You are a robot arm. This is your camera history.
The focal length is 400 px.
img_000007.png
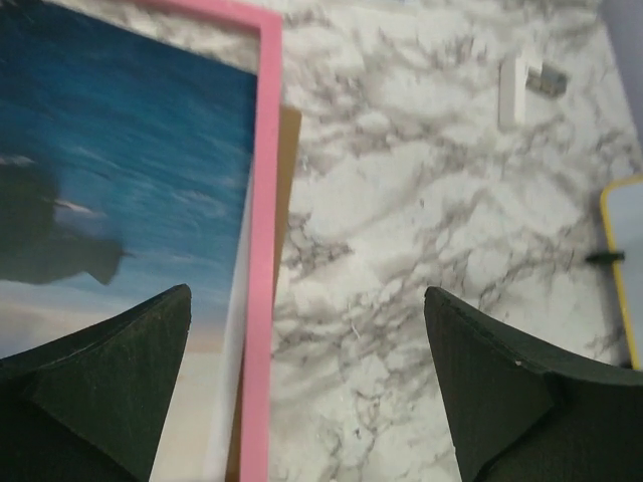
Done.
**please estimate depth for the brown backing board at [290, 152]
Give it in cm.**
approximately 38.3 cm

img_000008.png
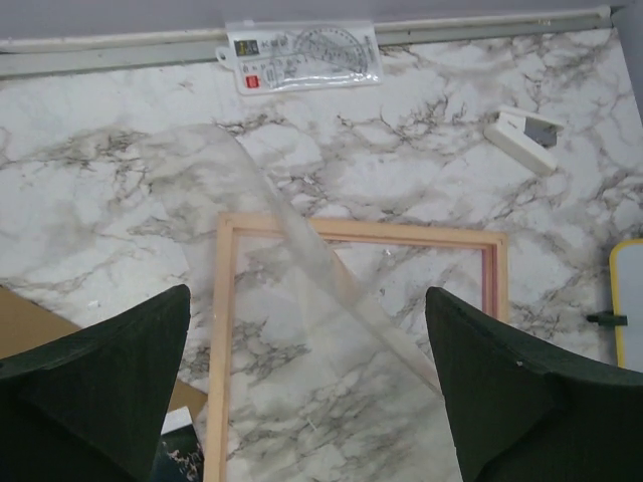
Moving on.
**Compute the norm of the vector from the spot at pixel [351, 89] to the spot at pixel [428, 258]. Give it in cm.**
approximately 21.8 cm

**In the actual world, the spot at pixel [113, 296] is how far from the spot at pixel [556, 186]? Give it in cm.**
approximately 54.9 cm

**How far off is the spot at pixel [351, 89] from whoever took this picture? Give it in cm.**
approximately 46.1 cm

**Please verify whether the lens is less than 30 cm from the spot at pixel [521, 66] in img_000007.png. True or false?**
false

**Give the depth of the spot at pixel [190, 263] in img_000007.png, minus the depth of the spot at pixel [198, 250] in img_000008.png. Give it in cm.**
-7.6 cm

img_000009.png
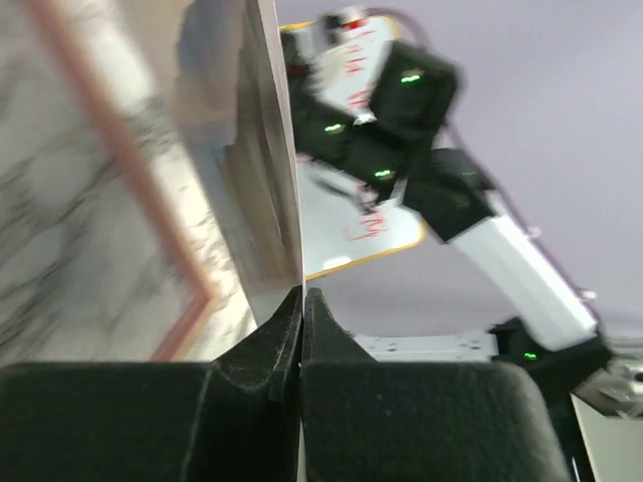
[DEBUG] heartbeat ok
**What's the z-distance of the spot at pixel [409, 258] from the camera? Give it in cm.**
approximately 78.3 cm

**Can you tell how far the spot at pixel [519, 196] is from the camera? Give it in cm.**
approximately 66.9 cm

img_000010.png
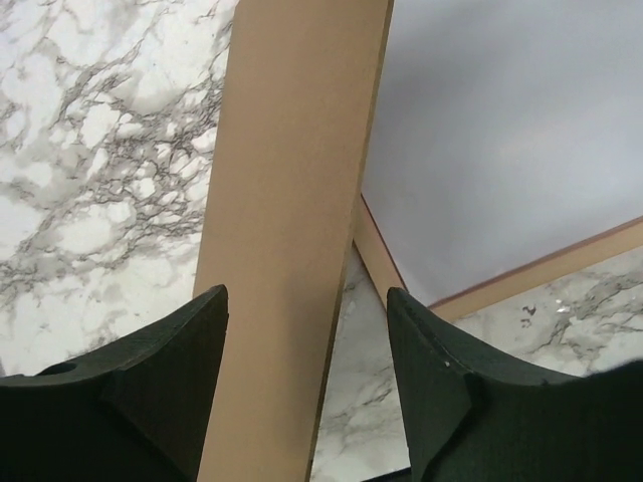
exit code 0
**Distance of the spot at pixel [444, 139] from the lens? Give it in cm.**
approximately 34.0 cm

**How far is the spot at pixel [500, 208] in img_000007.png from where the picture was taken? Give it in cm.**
approximately 48.3 cm

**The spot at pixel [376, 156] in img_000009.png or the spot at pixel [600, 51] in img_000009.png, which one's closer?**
the spot at pixel [376, 156] in img_000009.png

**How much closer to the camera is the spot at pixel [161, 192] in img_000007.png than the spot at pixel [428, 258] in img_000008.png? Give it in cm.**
13.8 cm

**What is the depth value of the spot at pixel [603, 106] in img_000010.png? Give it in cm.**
approximately 30.7 cm

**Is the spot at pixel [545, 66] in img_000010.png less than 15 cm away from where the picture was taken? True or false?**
false

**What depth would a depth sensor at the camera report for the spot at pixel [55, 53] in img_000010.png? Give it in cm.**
approximately 45.7 cm

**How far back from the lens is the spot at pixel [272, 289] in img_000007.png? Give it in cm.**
approximately 35.1 cm

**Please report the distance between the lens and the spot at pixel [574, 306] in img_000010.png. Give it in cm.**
approximately 31.7 cm

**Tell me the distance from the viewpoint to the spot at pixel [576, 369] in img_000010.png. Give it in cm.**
approximately 31.7 cm

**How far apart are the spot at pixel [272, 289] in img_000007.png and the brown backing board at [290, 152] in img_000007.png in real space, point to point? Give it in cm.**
approximately 13.5 cm

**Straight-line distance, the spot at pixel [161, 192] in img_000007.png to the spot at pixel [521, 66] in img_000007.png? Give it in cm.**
approximately 47.5 cm

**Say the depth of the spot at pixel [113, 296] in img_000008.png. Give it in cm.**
approximately 37.9 cm

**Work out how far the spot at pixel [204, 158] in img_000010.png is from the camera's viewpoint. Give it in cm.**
approximately 40.5 cm

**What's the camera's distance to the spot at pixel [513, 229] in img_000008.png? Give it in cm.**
approximately 49.9 cm

